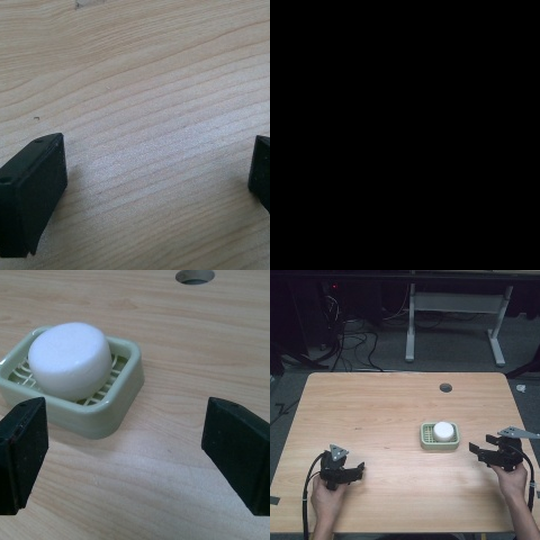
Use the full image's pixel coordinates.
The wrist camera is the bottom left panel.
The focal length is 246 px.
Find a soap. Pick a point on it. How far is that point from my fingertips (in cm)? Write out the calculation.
Where the fingertips would meet: at (124, 419), depth ≈ 11.2 cm
Soap: at (70, 359), depth ≈ 18.0 cm
Forward = object depth − fingertip depth = 18.0 − 11.2 = 6.8 cm
Right of the fingertips ≈ -3.4 cm
Down from the fingertips ≈ -4.0 cm
Distance = √(forward² + right² + down²) = √(6.8² + (-3.4)² + (-4.0)²) = 8.6 cm
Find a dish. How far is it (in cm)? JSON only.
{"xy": [123, 391], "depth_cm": 18.5}
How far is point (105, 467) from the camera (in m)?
0.179
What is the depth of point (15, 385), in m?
0.200
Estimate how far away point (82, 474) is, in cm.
17.9
